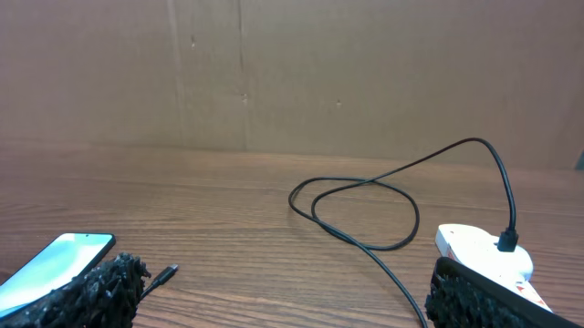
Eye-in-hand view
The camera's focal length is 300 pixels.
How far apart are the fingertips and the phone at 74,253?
37.3 cm
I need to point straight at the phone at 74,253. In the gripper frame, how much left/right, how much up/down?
26.0 cm to the left; 17.5 cm down
